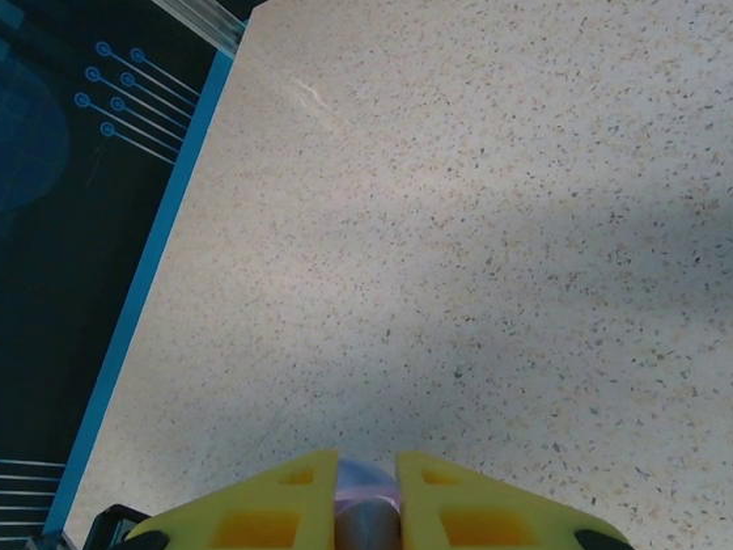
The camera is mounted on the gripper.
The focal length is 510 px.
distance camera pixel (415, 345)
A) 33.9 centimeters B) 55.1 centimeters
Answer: A
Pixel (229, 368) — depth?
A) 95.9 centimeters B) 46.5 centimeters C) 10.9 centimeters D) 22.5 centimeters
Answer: B
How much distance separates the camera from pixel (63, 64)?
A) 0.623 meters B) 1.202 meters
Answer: A
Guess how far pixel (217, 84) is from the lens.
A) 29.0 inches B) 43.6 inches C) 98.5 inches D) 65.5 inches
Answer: A
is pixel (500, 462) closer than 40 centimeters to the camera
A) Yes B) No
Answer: A
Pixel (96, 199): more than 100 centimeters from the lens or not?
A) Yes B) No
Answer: B
